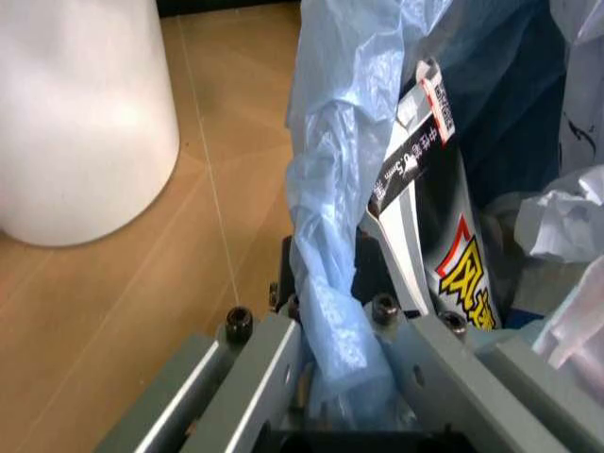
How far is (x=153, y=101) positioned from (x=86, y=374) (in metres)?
0.327

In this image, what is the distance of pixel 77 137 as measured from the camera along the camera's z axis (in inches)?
16.01

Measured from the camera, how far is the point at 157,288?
0.512 m

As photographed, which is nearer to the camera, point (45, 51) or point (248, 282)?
point (45, 51)

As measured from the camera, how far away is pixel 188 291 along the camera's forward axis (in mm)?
517

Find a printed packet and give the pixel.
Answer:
[426, 217]

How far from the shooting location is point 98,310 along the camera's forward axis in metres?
0.486

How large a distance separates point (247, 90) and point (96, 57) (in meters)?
0.398

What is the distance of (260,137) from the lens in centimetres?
68.3

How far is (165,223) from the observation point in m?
0.567

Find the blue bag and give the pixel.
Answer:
(330,237)

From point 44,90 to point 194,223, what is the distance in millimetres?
265

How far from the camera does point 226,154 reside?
2.142 ft

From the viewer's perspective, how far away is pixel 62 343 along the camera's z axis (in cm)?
45.9

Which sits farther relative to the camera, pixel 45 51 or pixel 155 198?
pixel 155 198

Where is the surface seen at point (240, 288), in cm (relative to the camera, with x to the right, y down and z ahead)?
(-10.4, 7.7, 53.0)

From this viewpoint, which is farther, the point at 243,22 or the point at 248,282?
the point at 243,22

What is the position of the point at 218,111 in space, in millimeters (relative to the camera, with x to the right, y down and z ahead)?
(-188, -199, 704)

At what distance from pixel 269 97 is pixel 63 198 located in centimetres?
44.9
